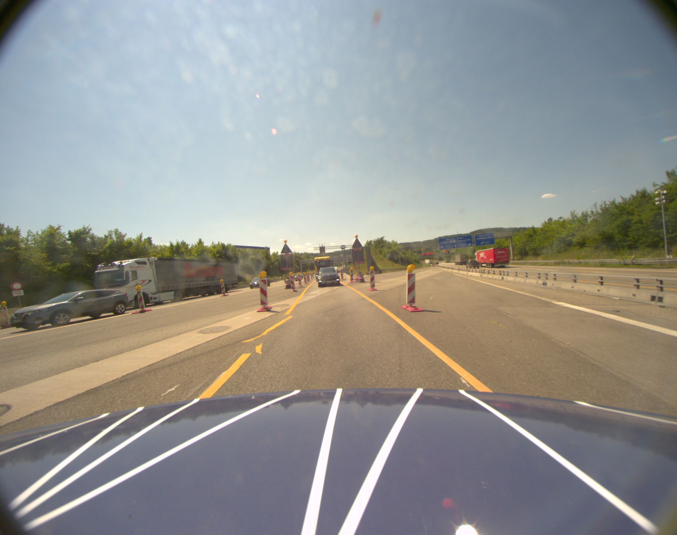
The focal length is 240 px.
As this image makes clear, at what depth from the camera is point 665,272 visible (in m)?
21.3

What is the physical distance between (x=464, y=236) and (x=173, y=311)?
7435cm

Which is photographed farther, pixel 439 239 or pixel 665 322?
pixel 439 239

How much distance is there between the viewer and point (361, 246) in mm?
24630

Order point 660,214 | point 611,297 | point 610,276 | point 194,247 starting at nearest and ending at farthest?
1. point 611,297
2. point 610,276
3. point 660,214
4. point 194,247

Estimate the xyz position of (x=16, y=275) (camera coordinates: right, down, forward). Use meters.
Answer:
(-42.42, 0.72, 31.15)

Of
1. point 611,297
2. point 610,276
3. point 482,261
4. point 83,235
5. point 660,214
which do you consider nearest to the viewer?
point 611,297

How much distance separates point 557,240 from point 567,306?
55538 mm

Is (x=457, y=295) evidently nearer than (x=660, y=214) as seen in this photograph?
Yes

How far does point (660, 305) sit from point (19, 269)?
57297mm

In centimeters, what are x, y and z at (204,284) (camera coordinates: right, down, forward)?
(-1476, 160, 2601)

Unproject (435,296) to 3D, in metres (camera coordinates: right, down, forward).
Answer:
(5.07, 1.41, 12.66)

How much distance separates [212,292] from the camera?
27.5m

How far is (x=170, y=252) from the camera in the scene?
5014 centimetres

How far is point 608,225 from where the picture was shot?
36452mm

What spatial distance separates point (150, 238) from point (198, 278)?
42074 millimetres

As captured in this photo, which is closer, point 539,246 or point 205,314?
point 205,314

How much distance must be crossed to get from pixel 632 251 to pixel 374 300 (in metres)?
43.8

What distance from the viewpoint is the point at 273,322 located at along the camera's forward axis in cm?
774

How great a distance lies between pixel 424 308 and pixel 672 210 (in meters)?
39.3

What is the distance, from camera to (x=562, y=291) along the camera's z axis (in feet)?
38.1

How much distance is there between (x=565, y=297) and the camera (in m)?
10.7

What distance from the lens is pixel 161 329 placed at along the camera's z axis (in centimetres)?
812
